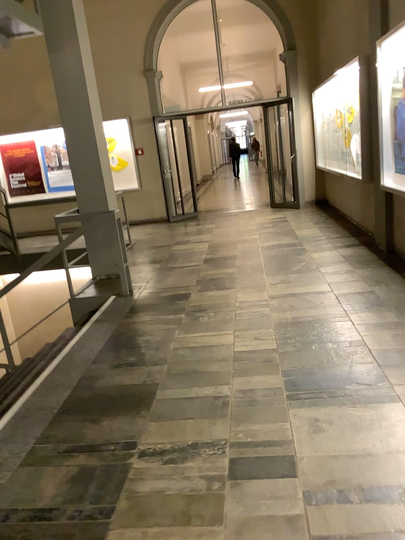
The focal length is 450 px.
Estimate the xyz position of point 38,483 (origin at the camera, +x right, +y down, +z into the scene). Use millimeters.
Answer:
(-759, 985, 2045)

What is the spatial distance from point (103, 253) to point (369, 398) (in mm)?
3196

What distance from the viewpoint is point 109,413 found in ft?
8.38

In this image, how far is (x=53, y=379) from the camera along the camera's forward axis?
3061 mm

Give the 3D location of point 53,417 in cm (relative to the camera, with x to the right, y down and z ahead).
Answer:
(-87, 86, 257)

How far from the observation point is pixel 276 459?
2.01m

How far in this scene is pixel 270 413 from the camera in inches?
93.0

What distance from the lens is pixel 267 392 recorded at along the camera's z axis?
101 inches

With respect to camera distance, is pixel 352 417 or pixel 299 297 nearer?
pixel 352 417

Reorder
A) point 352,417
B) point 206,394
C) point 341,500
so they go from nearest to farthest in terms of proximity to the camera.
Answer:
point 341,500 → point 352,417 → point 206,394

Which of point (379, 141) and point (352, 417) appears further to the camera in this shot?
point (379, 141)

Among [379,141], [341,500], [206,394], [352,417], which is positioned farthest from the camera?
[379,141]

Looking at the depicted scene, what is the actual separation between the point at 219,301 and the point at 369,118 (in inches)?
104

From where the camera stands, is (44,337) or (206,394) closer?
(206,394)

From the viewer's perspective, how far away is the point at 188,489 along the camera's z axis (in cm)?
190

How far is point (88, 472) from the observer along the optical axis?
6.82 ft

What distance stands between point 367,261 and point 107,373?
310 centimetres

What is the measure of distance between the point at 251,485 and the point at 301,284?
2.66 metres

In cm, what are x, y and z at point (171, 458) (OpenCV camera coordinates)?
(-15, 90, 212)

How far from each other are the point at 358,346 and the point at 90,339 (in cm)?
211

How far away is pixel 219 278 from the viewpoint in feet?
15.9

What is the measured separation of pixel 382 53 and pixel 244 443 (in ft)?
13.0

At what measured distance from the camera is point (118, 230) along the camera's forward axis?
4.70 metres
